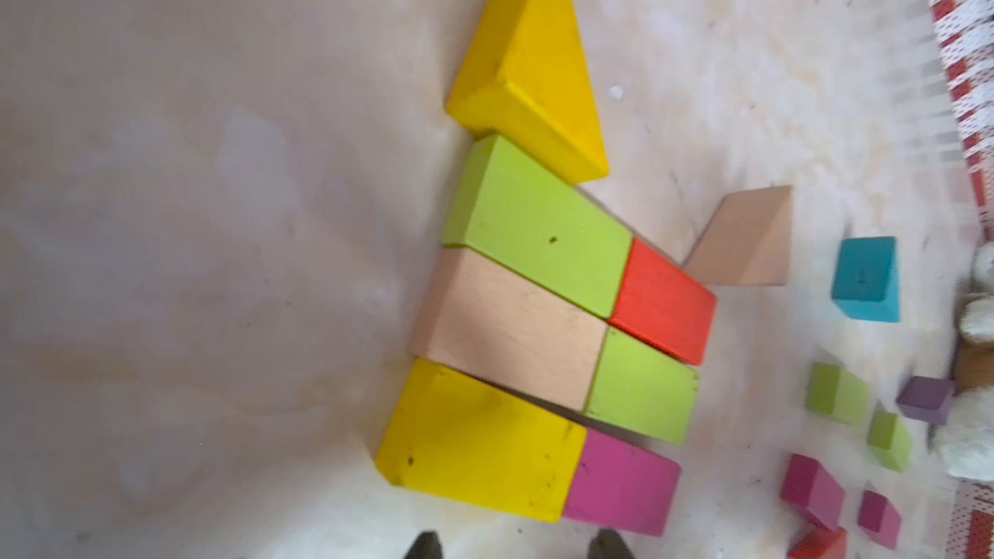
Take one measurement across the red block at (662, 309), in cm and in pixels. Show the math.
True span ≈ 3.0 cm
Opposite edges: (646, 342), (682, 271)
Apparent span = √((682 - 646)² + (342 - 271)²) = 80 px
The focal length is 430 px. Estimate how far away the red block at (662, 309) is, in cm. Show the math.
Depth = focal length × true span / apparent span = 430 × 3.0 / 80 = 16.1 cm
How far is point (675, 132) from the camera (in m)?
0.181
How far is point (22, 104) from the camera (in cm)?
7.6
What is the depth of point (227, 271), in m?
0.095
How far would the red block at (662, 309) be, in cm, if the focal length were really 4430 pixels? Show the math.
Depth = focal length × true span / apparent span = 4430 × 3.0 / 80 = 166.1 cm
